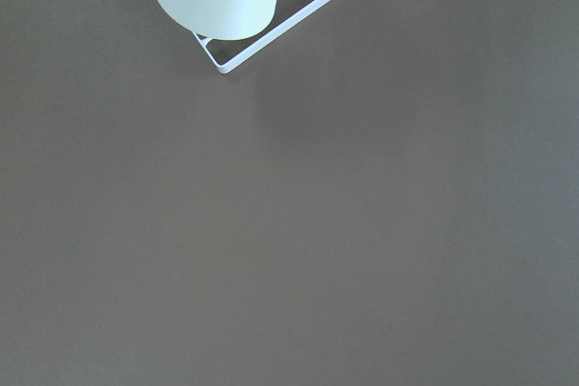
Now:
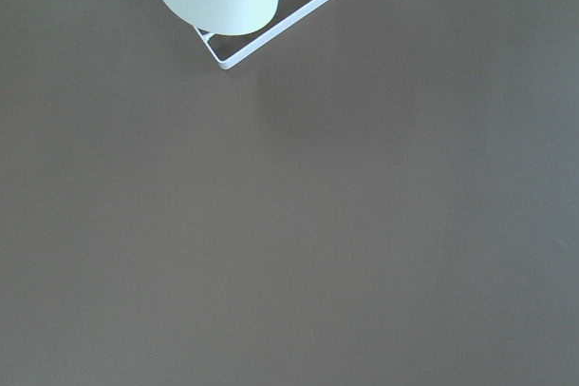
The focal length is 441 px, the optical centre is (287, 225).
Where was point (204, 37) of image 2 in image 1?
[202, 42]
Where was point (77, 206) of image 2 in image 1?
[78, 212]
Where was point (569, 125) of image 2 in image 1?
[568, 125]
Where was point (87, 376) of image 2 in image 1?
[90, 380]
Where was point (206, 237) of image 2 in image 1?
[206, 241]
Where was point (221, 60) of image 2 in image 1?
[220, 64]
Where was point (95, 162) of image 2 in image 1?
[95, 167]
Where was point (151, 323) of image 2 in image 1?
[152, 327]
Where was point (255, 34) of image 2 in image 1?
[253, 39]
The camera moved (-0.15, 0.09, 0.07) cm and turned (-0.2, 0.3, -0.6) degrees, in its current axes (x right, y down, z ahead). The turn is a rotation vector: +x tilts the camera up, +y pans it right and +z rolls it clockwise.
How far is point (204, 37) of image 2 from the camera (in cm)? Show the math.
In image 1: (202, 42)
Lens distortion: small
Corrected for the turn = (202, 42) rotated by (0.2, -0.3, 0.6) degrees = (201, 39)
Parallax in x = 201 - 204 = -3 px, too small to triangulate
Depth by eye ~ 30.9 cm
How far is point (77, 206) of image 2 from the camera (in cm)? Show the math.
In image 1: (78, 212)
Lens distortion: small
Corrected for the turn = (78, 212) rotated by (0.2, -0.3, 0.6) degrees = (75, 208)
Parallax in x = 75 - 77 = -2 px, too small to triangulate
Depth by eye ~ 31.2 cm
